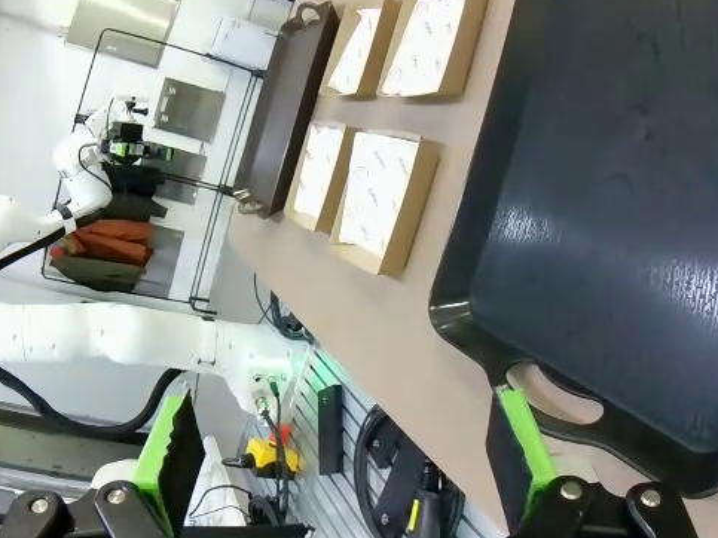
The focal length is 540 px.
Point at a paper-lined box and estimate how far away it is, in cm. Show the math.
Position in the image: (318, 183)
Opposite edges: (306, 228), (335, 124)
Size in pixels = √((335 − 306)² + (228 − 124)²) = 108 px
Real size ≈ 14.9 cm
Distance from the camera = focal length × real size ÷ size in pixels = 540 × 14.9 ÷ 108 = 74.5 cm
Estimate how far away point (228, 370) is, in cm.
103.0
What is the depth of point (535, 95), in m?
0.404
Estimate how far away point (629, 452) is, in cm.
25.7
